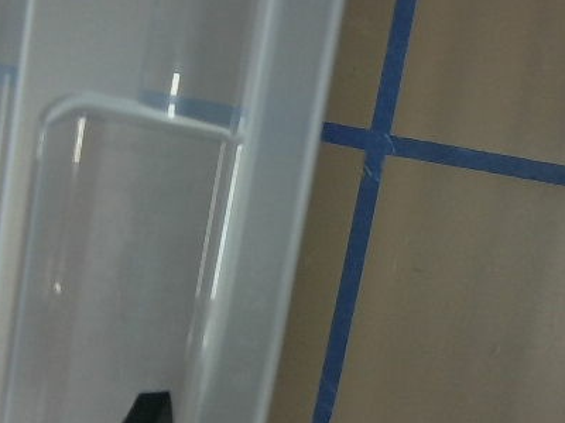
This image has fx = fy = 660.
The z-distance from the camera to the point at (x=21, y=377) is 0.347 m.
The z-distance from the camera to the point at (x=41, y=20) is 0.310 m.
The z-distance from the camera to the point at (x=98, y=260) is 0.334 m.
The z-distance from the camera to the point at (x=24, y=340) is 0.343 m.
The z-distance from the camera to the point at (x=482, y=358) is 0.343 m.
The z-distance from the camera to the point at (x=390, y=262) is 0.333 m.
The straight-line distance between the point at (x=390, y=262) and the point at (x=24, y=340) is 0.188 m.
The point at (x=72, y=361) sits 0.345 m from the camera.
